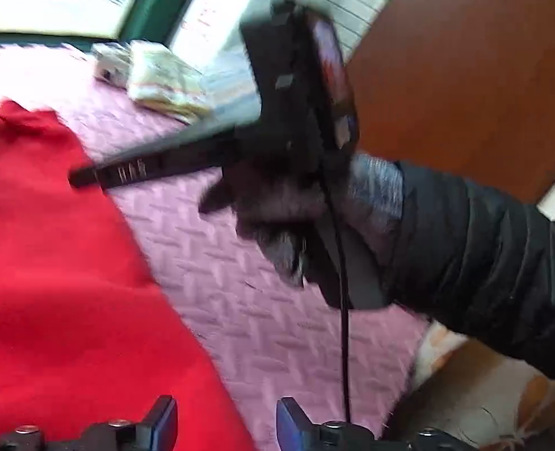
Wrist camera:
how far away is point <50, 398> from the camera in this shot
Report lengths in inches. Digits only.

6.3

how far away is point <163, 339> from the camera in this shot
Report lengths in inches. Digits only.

8.6

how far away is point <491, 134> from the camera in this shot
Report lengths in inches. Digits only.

18.2

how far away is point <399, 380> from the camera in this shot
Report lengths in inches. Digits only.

13.3

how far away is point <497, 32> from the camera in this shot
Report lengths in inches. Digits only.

16.9

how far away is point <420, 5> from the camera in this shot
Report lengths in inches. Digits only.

18.5

